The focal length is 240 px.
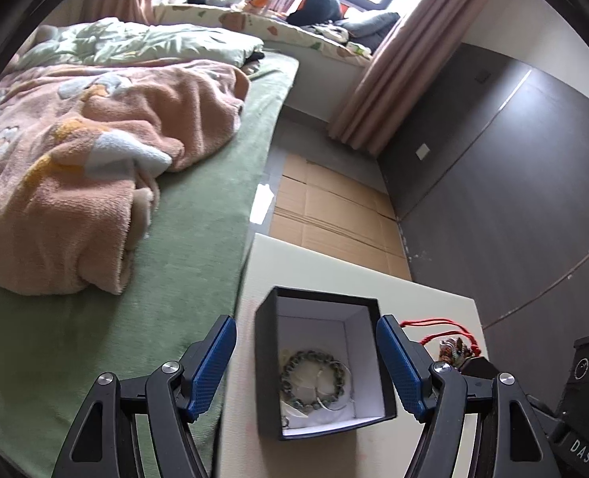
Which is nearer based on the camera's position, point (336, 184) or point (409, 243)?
point (409, 243)

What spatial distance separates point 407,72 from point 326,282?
1457mm

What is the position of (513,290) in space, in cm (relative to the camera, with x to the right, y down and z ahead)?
(69.7, 15.1, 53.1)

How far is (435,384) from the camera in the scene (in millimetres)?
65

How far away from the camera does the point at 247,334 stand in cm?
20.9

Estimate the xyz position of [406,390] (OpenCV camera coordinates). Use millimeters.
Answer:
(41, 56, 71)

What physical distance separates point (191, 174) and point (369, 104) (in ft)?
4.472

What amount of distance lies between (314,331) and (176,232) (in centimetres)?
17.8

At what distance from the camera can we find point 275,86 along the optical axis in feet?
2.213

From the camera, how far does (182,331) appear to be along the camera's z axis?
0.612 ft

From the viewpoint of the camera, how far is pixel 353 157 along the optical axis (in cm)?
156.7

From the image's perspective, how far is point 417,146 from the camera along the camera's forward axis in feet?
4.148

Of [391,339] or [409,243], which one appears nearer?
[391,339]

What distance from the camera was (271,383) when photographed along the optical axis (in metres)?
0.147

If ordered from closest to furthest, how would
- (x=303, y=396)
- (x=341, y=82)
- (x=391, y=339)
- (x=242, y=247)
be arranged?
1. (x=391, y=339)
2. (x=303, y=396)
3. (x=242, y=247)
4. (x=341, y=82)

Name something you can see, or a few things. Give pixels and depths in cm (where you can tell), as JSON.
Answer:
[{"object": "green bead bracelet", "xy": [314, 383]}, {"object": "box", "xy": [268, 359], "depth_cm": 16.2}]

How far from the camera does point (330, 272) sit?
29.3 cm

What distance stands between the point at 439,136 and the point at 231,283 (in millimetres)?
1349
